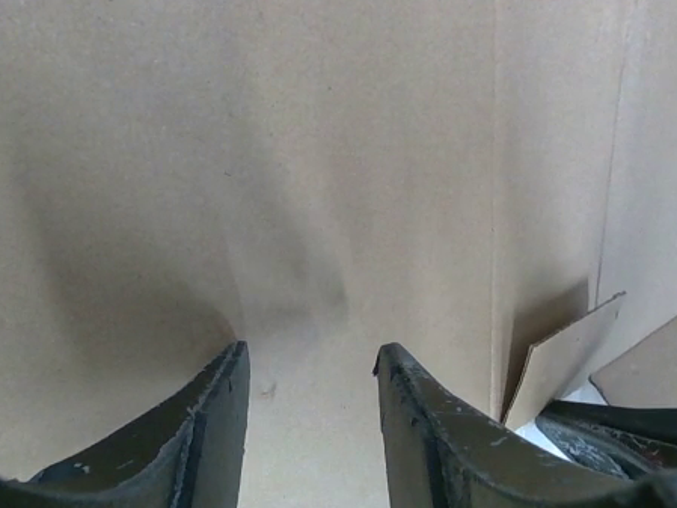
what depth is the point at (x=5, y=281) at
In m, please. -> 0.11
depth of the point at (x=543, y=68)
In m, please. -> 0.18
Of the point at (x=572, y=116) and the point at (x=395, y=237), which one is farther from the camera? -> point at (x=572, y=116)
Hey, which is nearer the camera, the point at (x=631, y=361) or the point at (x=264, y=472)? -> point at (x=264, y=472)
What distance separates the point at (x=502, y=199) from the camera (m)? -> 0.19
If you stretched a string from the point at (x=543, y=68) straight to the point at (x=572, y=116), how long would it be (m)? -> 0.02
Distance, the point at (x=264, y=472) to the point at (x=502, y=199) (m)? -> 0.11
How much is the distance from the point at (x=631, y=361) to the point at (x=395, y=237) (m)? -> 0.17
